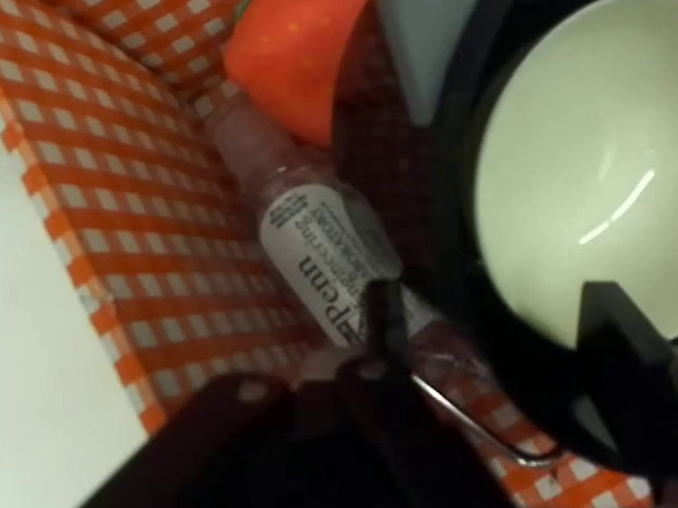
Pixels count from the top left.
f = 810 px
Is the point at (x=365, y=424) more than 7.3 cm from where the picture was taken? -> yes
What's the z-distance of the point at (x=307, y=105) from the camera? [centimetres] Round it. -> 21
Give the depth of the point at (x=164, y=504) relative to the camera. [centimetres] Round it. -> 10
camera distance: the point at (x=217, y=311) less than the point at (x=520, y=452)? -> yes
